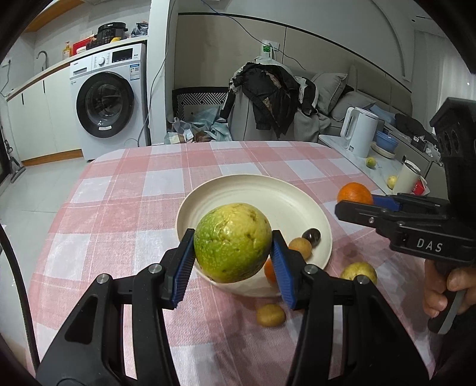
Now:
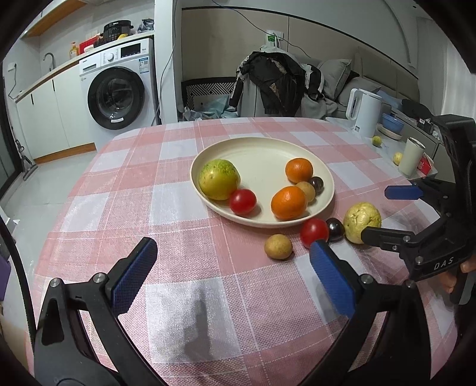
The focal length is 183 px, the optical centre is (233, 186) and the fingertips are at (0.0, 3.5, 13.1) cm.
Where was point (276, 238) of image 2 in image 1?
[268, 309]
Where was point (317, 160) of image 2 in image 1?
[313, 206]
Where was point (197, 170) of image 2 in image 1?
[184, 217]
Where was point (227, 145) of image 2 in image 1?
[218, 183]
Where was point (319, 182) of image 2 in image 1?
[316, 235]
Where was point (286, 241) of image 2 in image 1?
[278, 312]
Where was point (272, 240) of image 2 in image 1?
[263, 310]
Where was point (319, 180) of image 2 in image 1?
[316, 232]
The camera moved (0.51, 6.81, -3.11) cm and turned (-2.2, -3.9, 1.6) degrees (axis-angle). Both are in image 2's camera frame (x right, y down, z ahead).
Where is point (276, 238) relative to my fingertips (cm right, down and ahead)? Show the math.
In image 1: (268, 309)
Lens distortion: too large to triangulate
Estimated depth ~ 19.5 cm
Right of the camera ~ 4.7 cm
Down from the camera ~ 5.8 cm
From the fingertips = (right, down, depth) - fingertips = (4.7, 5.8, 19.5) - (0.0, 3.5, 13.1) = (4.7, 2.3, 6.4) cm
Would the fingertips close on that exact spot? no
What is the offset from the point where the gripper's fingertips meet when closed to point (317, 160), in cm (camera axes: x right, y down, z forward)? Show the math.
In image 1: (313, 206)
Lens distortion: too large to triangulate
Estimated depth ~ 32.5 cm
Right of the camera ~ 16.1 cm
Down from the camera ~ -5.1 cm
From the fingertips = (right, down, depth) - fingertips = (16.1, -5.1, 32.5) - (0.0, 3.5, 13.1) = (16.1, -8.6, 19.4) cm
Would the fingertips close on that exact spot? no
